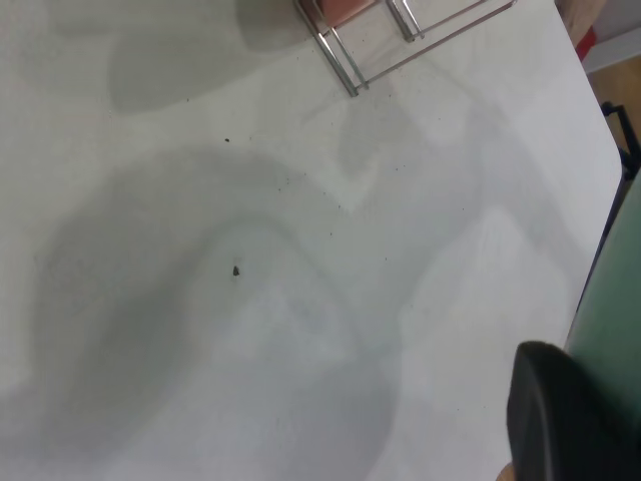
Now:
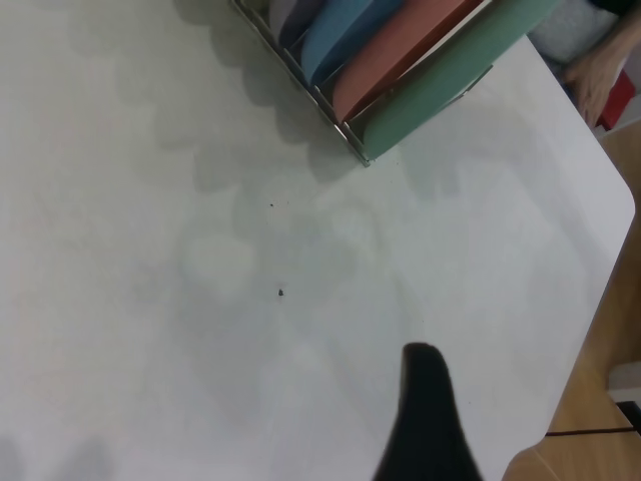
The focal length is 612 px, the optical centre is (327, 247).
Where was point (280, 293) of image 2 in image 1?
[236, 271]
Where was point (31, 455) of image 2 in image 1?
out of view
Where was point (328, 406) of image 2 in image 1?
[292, 431]
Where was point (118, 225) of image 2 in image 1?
out of view
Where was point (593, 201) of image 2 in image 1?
[586, 160]
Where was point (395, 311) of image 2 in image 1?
[380, 294]
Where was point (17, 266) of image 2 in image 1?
out of view
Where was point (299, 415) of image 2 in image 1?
[255, 448]
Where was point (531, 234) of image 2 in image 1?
[528, 197]
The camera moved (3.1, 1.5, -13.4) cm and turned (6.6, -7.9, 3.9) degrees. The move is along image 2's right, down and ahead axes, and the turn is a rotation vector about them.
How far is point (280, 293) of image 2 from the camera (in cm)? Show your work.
In image 1: (236, 271)
Lens distortion: small
Corrected for the turn = (236, 271) rotated by (-6.6, 7.9, -3.9) degrees = (325, 345)
Shift in y = 345 − 293 = 52 px
Pixels from centre = 345 − 247 = 98 px
Depth = (focal length × move down − pixels from centre × move ahead) ÷ shift = (612 × 1.5 − 98 × (-13.4)) ÷ 52 = (918 − (-1313.2)) ÷ 52 = 2231.2 ÷ 52 = 42.9 cm
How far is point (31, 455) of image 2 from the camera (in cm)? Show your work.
In image 1: out of view, so can't triangulate
Depth by eye ≈ 31.2 cm
